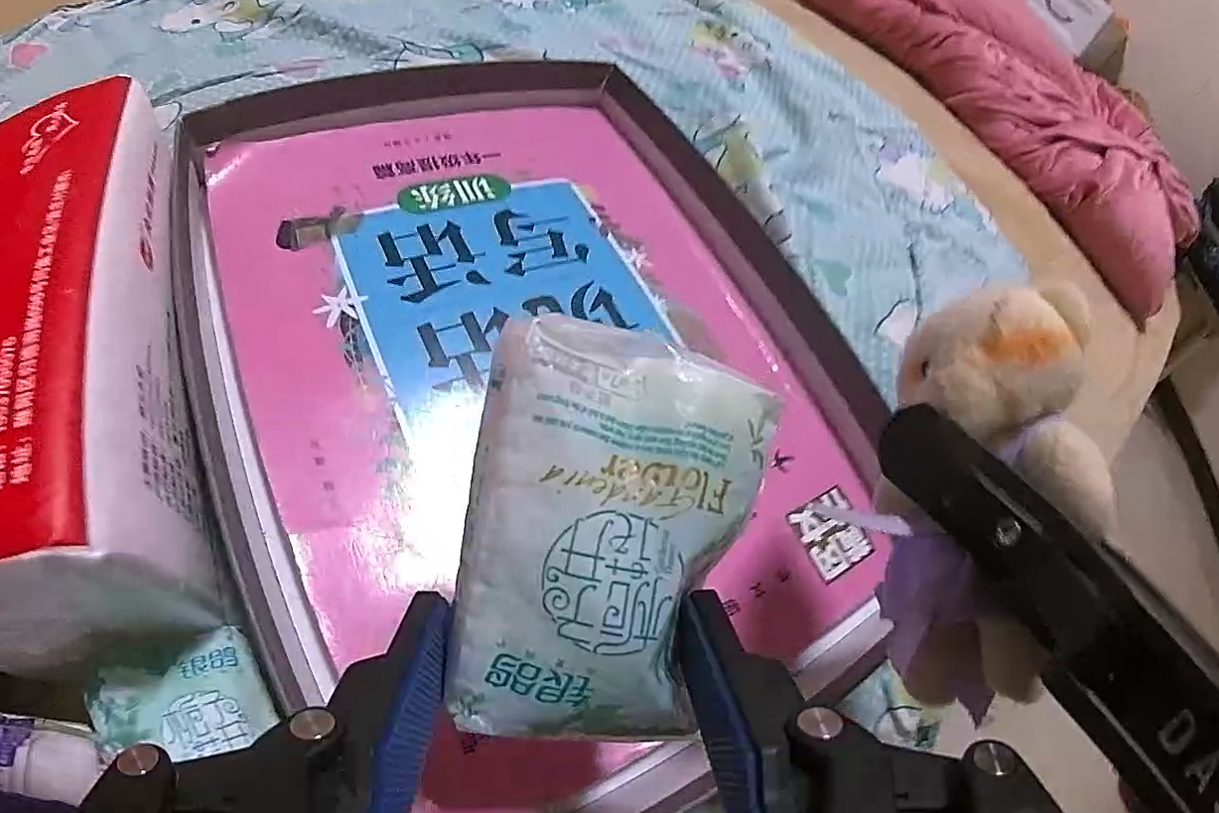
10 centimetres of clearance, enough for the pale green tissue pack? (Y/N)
Y.
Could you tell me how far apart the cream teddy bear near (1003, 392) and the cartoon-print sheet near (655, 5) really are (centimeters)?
47.5 centimetres.
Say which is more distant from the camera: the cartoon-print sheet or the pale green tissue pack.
The cartoon-print sheet.
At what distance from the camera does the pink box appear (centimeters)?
22.1 centimetres.
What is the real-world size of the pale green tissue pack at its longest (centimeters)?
7.5 centimetres.
